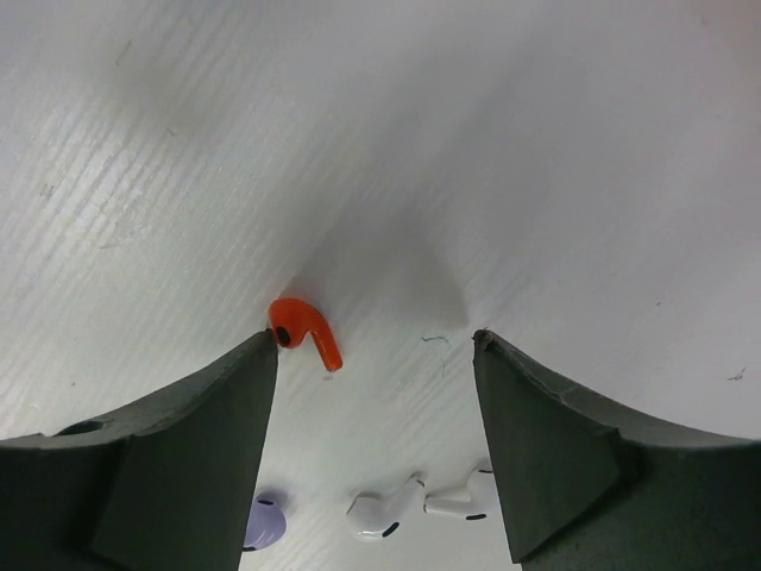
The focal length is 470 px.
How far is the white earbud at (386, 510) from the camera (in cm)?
18.4
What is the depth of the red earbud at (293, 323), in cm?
15.3
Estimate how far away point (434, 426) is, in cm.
17.3
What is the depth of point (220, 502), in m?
0.095
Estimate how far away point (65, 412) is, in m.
0.151
